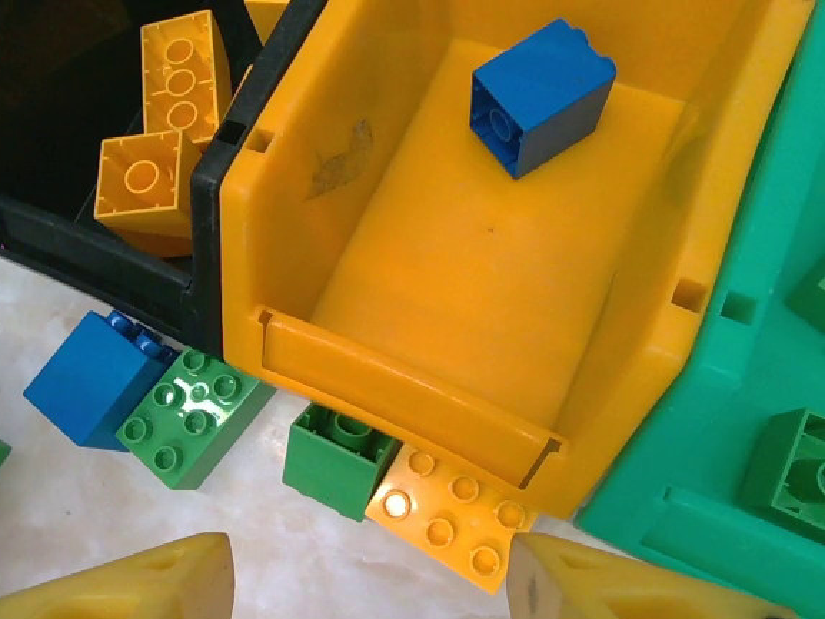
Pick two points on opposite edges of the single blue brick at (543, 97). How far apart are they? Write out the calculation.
Physical span ≈ 4.3 cm
Opposite edges: (512, 47), (573, 144)
Span in pixels = √((573 - 512)² + (144 - 47)²) = 115 px
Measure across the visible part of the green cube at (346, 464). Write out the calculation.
Physical span ≈ 3.2 cm
Opposite edges: (289, 435), (378, 481)
Span in pixels = √((378 - 289)² + (481 - 435)²) = 100 px
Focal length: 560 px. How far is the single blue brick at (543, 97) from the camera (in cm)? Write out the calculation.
Depth = focal length × physical span / span in pixels = 560 × 4.3 / 115 = 20.9 cm
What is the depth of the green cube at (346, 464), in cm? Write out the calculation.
Depth = focal length × physical span / span in pixels = 560 × 3.2 / 100 = 17.9 cm
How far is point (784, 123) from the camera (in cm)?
13.1
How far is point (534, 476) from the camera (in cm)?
15.8
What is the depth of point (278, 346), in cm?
17.6
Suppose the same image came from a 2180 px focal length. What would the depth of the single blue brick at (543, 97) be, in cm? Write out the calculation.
Depth = focal length × physical span / span in pixels = 2180 × 4.3 / 115 = 81.5 cm
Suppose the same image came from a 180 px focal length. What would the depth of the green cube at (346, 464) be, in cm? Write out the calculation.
Depth = focal length × physical span / span in pixels = 180 × 3.2 / 100 = 5.8 cm
